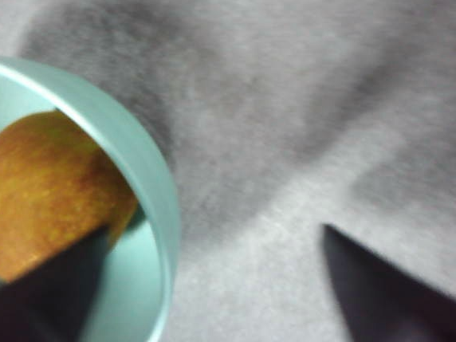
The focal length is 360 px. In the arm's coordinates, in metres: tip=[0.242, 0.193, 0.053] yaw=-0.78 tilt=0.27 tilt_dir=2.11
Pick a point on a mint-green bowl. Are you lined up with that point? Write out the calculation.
Mint-green bowl: at (151, 190)
Where the gripper would land: (233, 200)
Error right in the picture ≈ -0.011 m
Error up in the picture ≈ 0.026 m
Picture right, in the arm's axes = (cos(yaw), sin(yaw)) = (cos(-0.78), sin(-0.78)) = (0.711, -0.703)
Picture up, in the arm's axes = (-sin(yaw), cos(yaw)) = (0.703, 0.711)
Move = error right × picture right + error up × picture up = -0.011 × (0.711, -0.703) + 0.026 × (0.703, 0.711) = (0.010, 0.026) m
Target = tip + move = (0.242, 0.193) + (0.010, 0.026) = (0.252, 0.219) m
Length of the move = √(0.010² + 0.026²) = 0.028 m
Lined up (within 0.02 m)? 0.028 ≥ 0.02, so no
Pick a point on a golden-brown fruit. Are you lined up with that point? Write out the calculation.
Golden-brown fruit: at (32, 198)
Where the gripper would land: (233, 200)
Error right in the picture ≈ -0.049 m
Error up in the picture ≈ 0.019 m
Picture right, in the arm's axes = (cos(yaw), sin(yaw)) = (cos(-0.78), sin(-0.78)) = (0.711, -0.703)
Picture up, in the arm's axes = (-sin(yaw), cos(yaw)) = (0.703, 0.711)
Move = error right × picture right + error up × picture up = -0.049 × (0.711, -0.703) + 0.019 × (0.703, 0.711) = (-0.021, 0.048) m
Target = tip + move = (0.242, 0.193) + (-0.021, 0.048) = (0.221, 0.241) m
Length of the move = √((-0.021)² + 0.048²) = 0.052 m
Lined up (within 0.02 m)? 0.052 ≥ 0.02, so no
